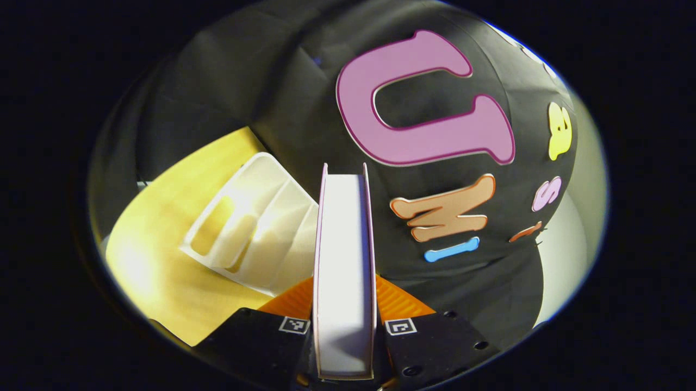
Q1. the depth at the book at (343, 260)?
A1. Approximately 10.6cm

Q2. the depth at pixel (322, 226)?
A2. Approximately 12.1cm

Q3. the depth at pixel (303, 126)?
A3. Approximately 35.2cm

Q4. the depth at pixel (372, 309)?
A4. Approximately 8.3cm

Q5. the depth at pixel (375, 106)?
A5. Approximately 27.9cm

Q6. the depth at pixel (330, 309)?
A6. Approximately 8.5cm

